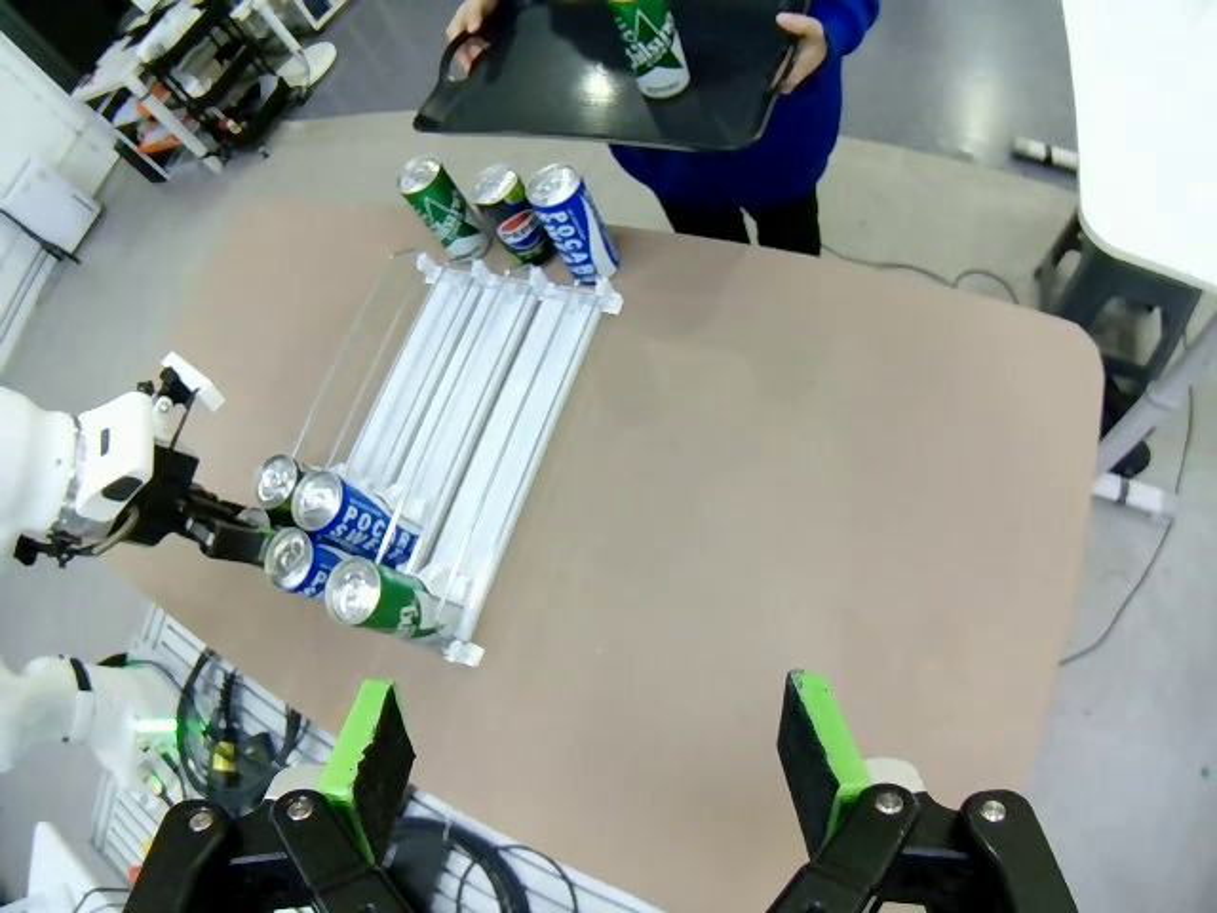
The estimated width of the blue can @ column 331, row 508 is 2.0 inches.
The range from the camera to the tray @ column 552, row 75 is 23.3 inches.
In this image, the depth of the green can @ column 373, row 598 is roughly 18.9 inches.
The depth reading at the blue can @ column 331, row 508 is 20.5 inches.
